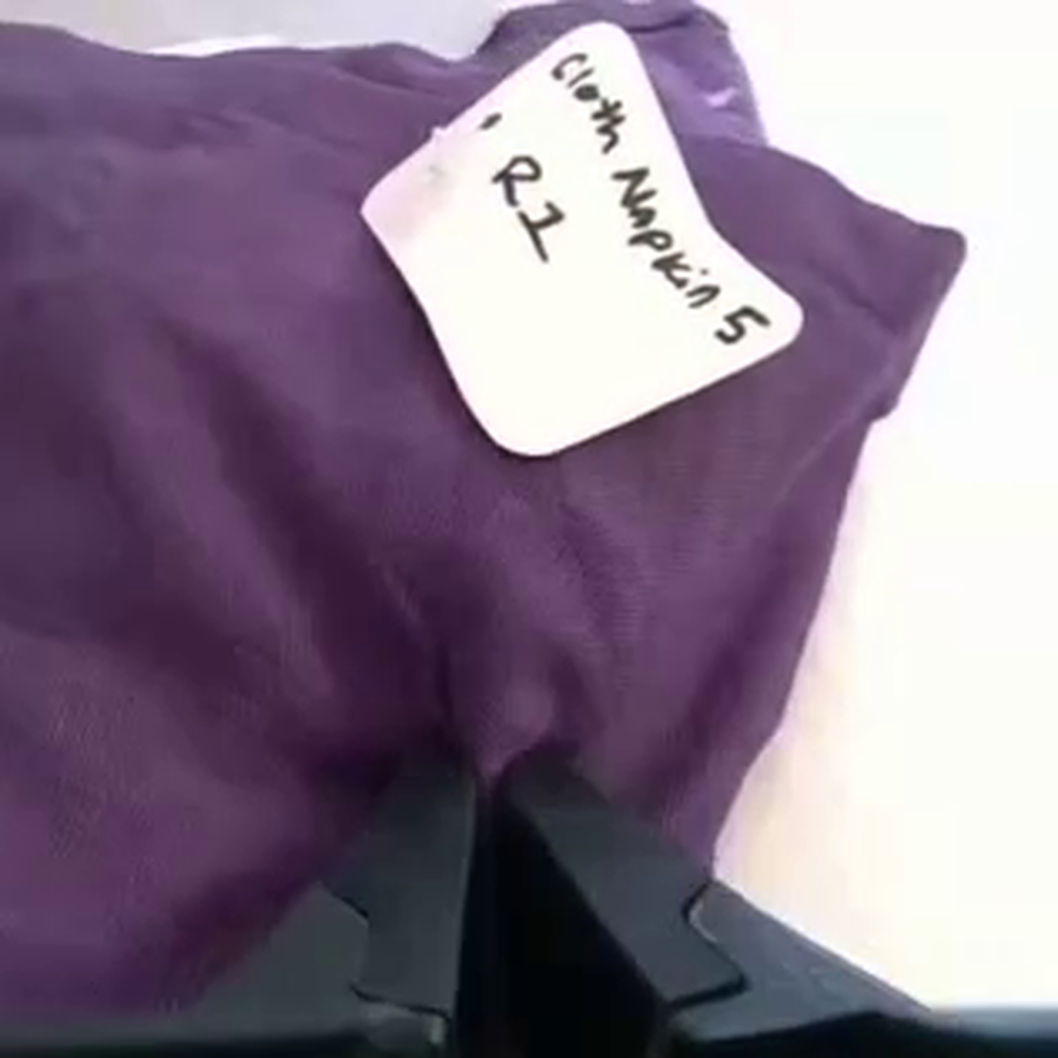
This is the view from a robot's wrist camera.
Side to side, the width of the white paper label at pixel x=587, y=232 is about 0.035 m.
Measured from the camera, the purple towel at pixel x=453, y=724 is 0.108 m away.
